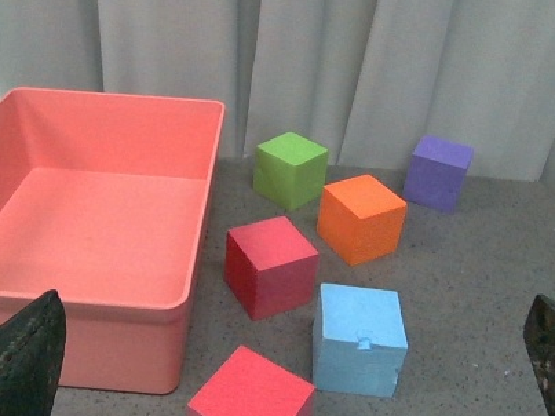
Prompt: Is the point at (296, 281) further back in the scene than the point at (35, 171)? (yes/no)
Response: No

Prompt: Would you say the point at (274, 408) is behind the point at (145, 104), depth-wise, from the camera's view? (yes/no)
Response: No

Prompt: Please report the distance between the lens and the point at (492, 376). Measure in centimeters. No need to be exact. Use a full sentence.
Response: From the lens, the point at (492, 376) is about 46 cm away.

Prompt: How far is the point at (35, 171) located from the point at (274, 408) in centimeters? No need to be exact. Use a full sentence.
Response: Taking depth into account, the point at (35, 171) and the point at (274, 408) are 46 cm apart.

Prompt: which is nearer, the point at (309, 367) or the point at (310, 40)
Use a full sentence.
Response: Between the point at (310, 40) and the point at (309, 367), the nearer to the camera turns out to be the point at (309, 367).

